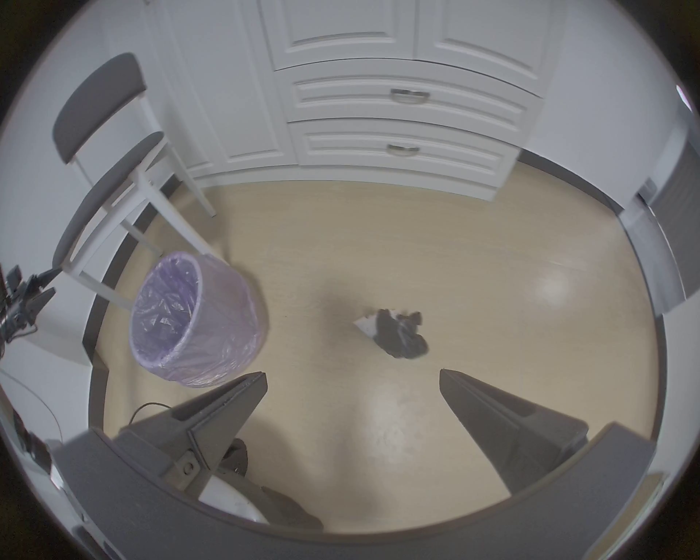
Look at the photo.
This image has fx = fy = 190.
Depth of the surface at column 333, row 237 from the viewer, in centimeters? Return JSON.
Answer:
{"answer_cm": 59.8}
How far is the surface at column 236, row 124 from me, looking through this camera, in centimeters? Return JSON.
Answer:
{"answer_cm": 51.8}
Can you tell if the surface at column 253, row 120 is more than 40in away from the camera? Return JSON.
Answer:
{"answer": false}
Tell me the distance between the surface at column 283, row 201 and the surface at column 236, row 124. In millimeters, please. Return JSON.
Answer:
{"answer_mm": 365}
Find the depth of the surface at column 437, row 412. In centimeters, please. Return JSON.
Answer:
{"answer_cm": 35.6}
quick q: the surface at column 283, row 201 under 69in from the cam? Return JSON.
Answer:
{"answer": true}
